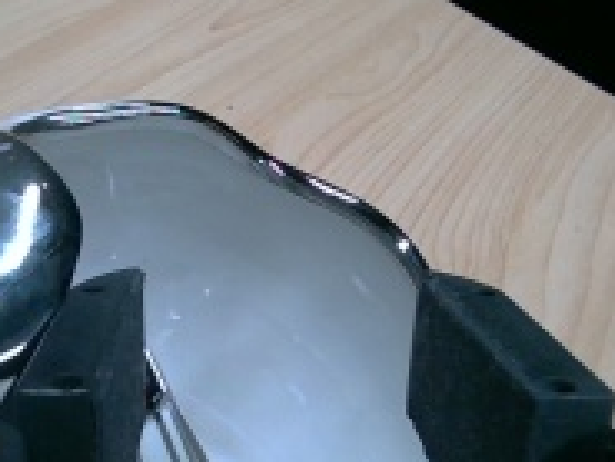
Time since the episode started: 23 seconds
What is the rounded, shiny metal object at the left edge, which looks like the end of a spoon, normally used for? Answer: Scooping or serving food
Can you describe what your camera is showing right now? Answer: A shiny silver dish with a wavy rim sits on a light wood-grain surface, with a rounded metal object at the left and two dark gripper fingers in the foreground.
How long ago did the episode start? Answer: The episode started 23 seconds ago.
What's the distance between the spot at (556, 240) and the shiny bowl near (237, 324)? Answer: 17.7 centimetres
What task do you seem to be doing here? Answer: Handling metal tableware
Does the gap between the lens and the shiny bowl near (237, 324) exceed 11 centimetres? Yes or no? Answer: Yes
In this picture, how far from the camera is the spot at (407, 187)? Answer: 29.4 centimetres
